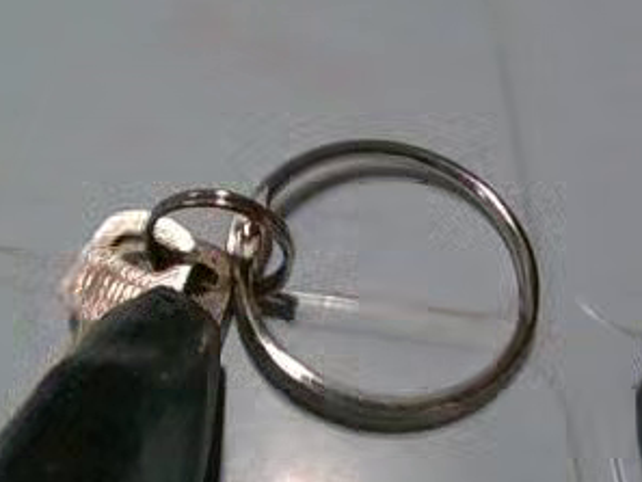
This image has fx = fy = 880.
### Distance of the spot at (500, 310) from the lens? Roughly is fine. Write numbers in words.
Twelve centimetres

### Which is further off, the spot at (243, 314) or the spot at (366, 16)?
The spot at (366, 16)

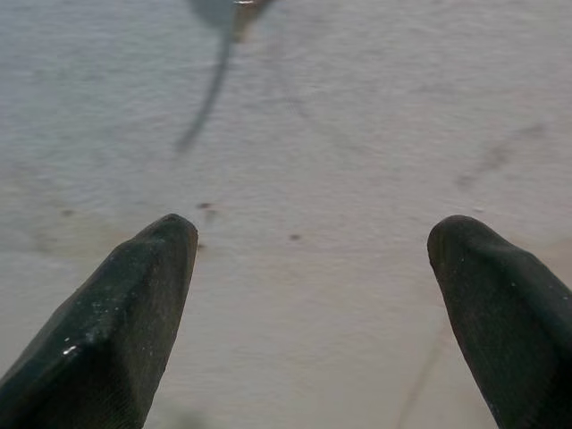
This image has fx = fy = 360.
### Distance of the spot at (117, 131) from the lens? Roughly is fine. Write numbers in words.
Fifteen centimetres

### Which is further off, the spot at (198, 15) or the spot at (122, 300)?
The spot at (198, 15)

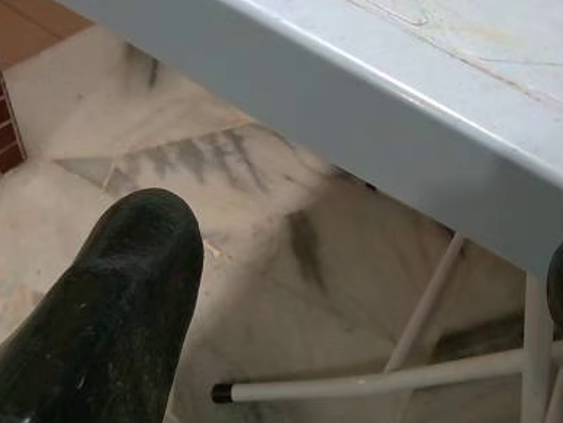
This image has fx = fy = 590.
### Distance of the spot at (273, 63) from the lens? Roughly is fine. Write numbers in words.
Nineteen centimetres

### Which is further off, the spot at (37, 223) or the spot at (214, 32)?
The spot at (37, 223)

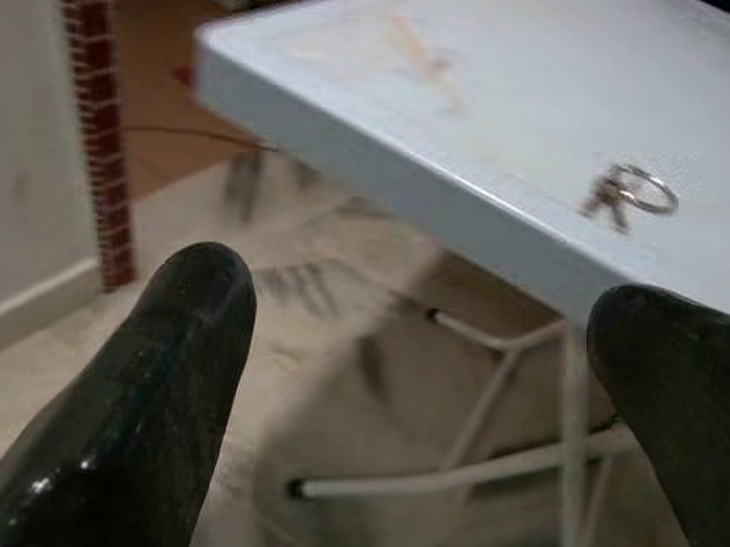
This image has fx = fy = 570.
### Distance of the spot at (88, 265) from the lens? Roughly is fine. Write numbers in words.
One hundred one centimetres

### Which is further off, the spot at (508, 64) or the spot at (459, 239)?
The spot at (508, 64)

